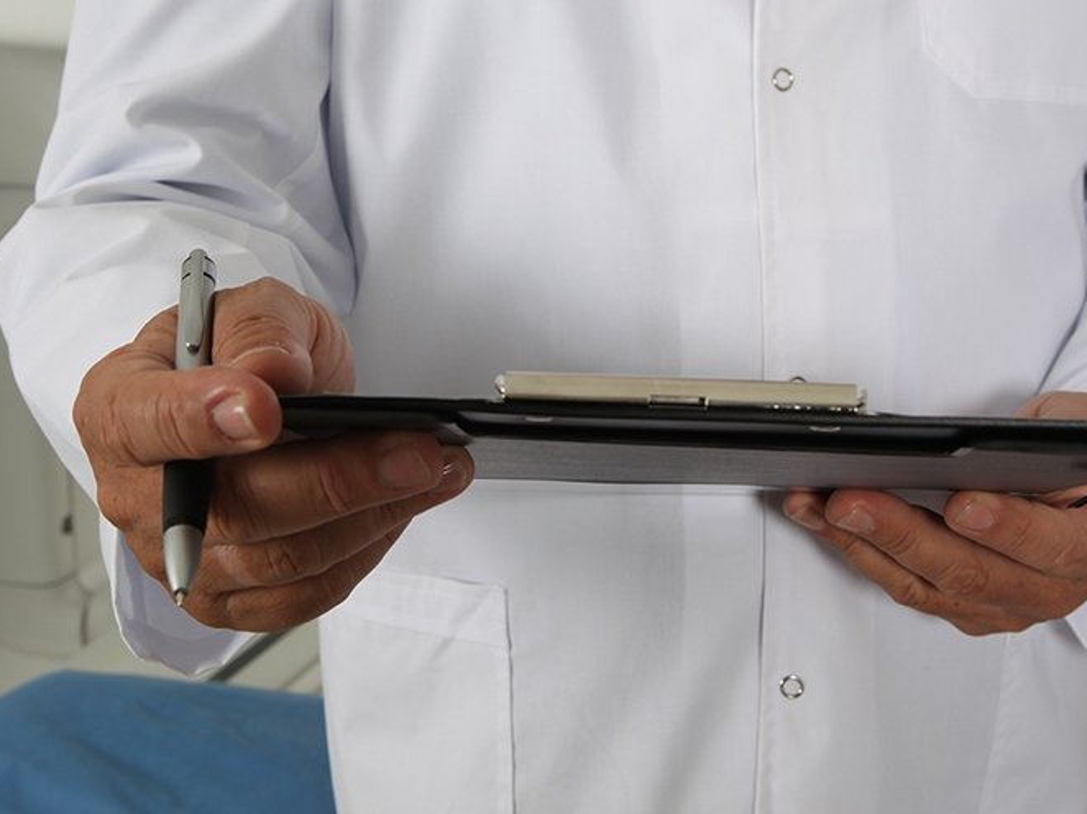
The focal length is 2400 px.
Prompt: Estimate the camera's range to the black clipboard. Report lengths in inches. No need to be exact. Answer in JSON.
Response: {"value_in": 33}

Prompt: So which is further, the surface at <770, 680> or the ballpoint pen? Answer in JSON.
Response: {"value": "surface at <770, 680>"}

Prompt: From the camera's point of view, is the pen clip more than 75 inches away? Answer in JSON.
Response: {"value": false}

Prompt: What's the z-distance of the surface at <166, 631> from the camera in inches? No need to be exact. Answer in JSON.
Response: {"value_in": 41}

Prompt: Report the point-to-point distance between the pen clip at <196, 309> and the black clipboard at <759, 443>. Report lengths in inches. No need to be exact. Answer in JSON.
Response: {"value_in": 8}

